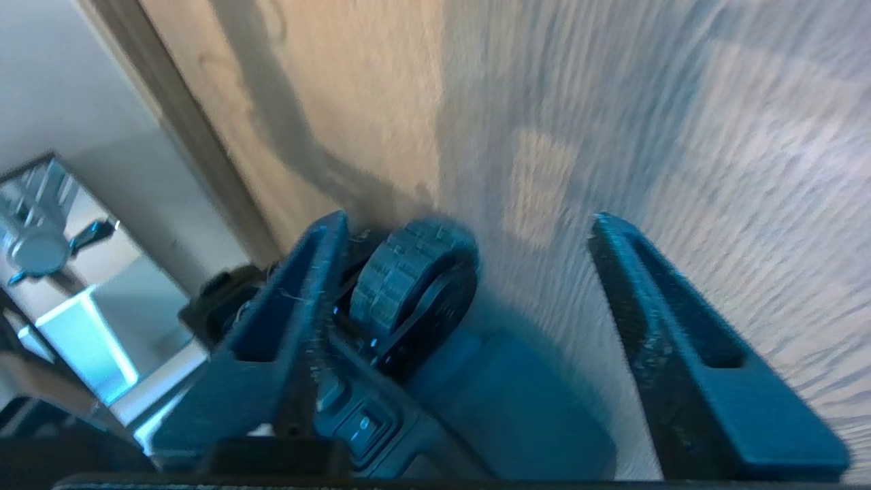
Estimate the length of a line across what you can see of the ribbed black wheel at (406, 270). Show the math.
Physical size ≈ 13.5 cm
Edge pixels: (350, 316), (459, 228)
Size in pixels = √((459 − 350)² + (316 − 228)²) = 140 px
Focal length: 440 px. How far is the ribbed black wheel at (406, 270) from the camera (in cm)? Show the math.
Depth = focal length × physical size / size in pixels = 440 × 13.5 / 140 = 42.4 cm
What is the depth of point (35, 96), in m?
0.625
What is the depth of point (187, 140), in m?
0.800
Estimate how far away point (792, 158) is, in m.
0.204
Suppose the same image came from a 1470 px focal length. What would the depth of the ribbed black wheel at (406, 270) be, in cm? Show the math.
Depth = focal length × physical size / size in pixels = 1470 × 13.5 / 140 = 141.8 cm
